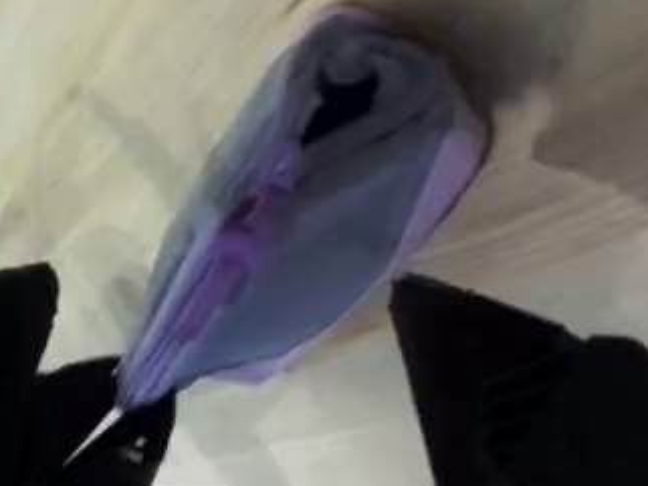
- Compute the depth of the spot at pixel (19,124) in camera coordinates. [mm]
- The spot at pixel (19,124) sits about 452 mm away.
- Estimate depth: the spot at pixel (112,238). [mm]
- Its depth is about 454 mm.
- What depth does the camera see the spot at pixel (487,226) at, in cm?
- I'd estimate 29.3 cm.
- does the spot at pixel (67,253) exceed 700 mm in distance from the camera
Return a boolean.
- False
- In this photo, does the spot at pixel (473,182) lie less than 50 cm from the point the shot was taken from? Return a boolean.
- True
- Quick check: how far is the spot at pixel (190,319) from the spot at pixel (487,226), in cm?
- About 11.9 cm.
